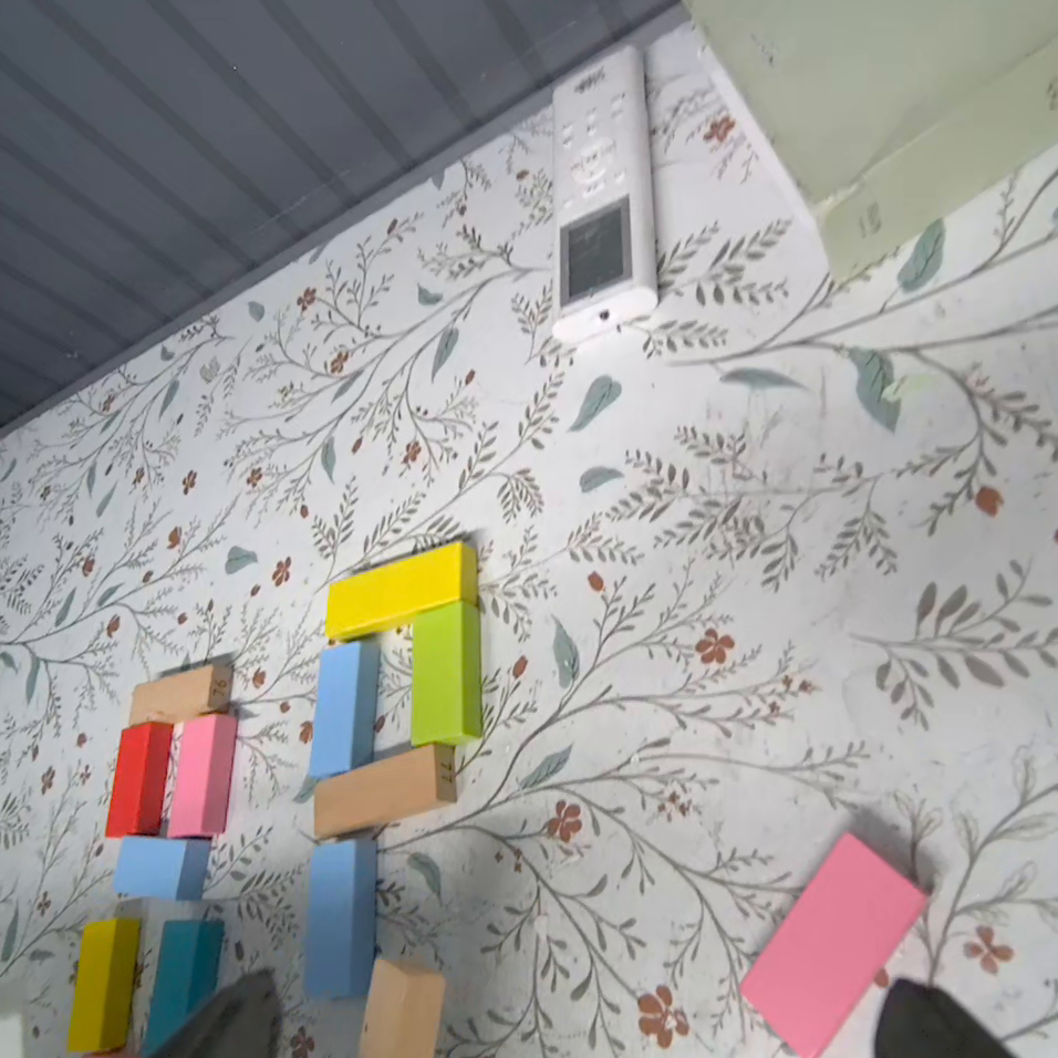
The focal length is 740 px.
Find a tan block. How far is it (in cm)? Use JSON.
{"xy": [387, 791], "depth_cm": 33.9}
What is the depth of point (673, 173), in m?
0.38
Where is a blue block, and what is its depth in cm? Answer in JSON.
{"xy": [343, 865], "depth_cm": 33.9}
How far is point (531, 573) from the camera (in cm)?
35.2
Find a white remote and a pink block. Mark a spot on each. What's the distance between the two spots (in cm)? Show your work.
White remote: at (601, 104), depth ≈ 39.5 cm
Pink block: at (859, 906), depth ≈ 23.2 cm
Gap across the image ≈ 34.4 cm
Depth gap = 39.5 - 23.2 = 16.3 cm
Distance = sqrt(gap across the image^2 + depth gap^2) = sqrt(34.4^2 + 16.3^2) = 38.1 cm
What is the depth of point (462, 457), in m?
0.40
